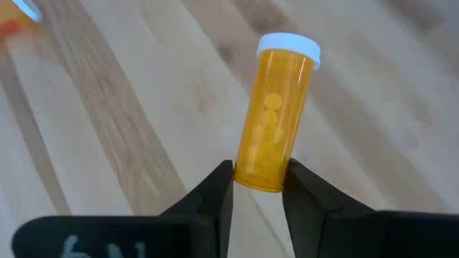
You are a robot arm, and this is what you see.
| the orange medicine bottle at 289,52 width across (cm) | 2 |
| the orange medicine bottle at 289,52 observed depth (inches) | 4 |
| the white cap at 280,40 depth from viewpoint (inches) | 4 |
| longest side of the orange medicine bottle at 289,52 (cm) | 6 |
